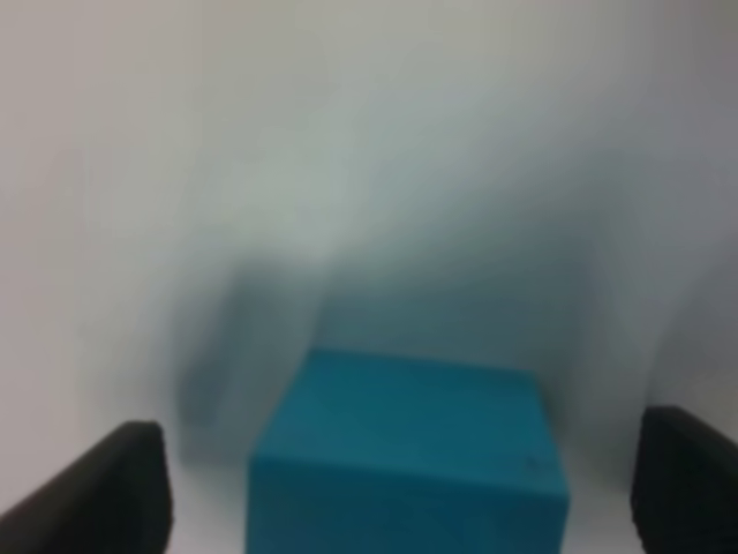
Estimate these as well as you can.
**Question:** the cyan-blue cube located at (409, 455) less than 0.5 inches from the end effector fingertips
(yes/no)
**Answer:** no

